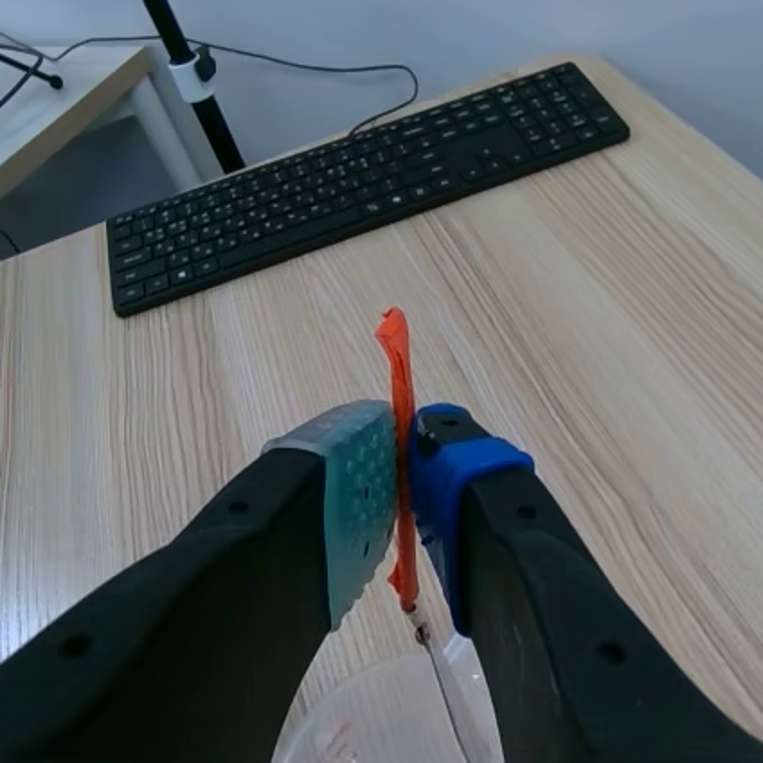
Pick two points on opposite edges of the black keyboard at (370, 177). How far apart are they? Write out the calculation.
Physical span: about 42.1 cm
Edges: (109, 270), (603, 96)
Apparent span = sqrt((603 - 109)^2 + (270 - 96)^2) = 524 px
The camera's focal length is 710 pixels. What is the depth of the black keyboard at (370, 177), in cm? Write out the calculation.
Depth = focal length * physical span / apparent span = 710 * 42.1 / 524 = 57.0 cm
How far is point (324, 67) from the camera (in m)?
0.783
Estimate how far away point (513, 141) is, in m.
0.562
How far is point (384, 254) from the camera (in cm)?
52.4
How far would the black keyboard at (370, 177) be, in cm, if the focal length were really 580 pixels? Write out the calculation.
Depth = focal length * physical span / apparent span = 580 * 42.1 / 524 = 46.6 cm
